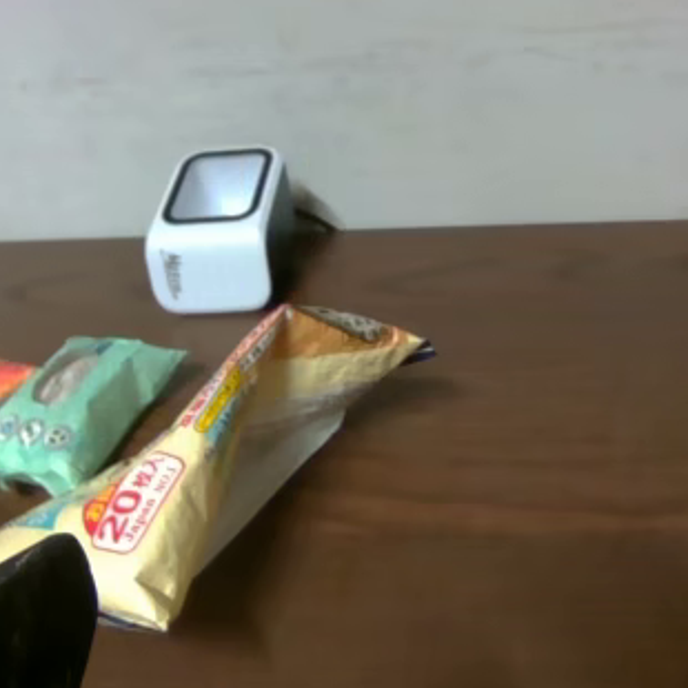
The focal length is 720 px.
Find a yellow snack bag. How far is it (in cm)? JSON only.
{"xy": [165, 509], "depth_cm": 24.8}
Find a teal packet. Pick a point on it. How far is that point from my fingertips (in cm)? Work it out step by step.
Where the fingertips would meet: pixel (444, 596), depth: about 9.5 cm
Teal packet: pixel (49, 433), depth: about 35.9 cm
Forward = object depth - fingertip depth = 35.9 - 9.5 = 26.4 cm
Right of the fingertips: about -19.8 cm
Down from the fingertips: about 1.6 cm
Total distance = sqrt(forward^2 + right^2 + down^2) = sqrt(26.4^2 + (-19.8)^2 + 1.6^2) = 33.0 cm
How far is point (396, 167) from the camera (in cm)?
60.5
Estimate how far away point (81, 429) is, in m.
0.363
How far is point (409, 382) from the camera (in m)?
0.427
